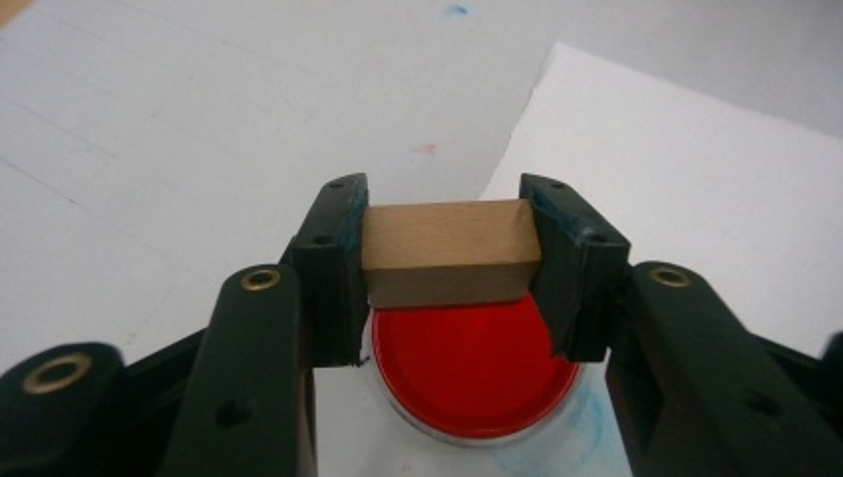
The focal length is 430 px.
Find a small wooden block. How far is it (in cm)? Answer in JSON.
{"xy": [448, 251], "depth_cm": 8.3}
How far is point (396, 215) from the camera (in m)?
0.086
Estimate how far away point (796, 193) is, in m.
0.178
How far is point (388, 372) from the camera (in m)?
0.152
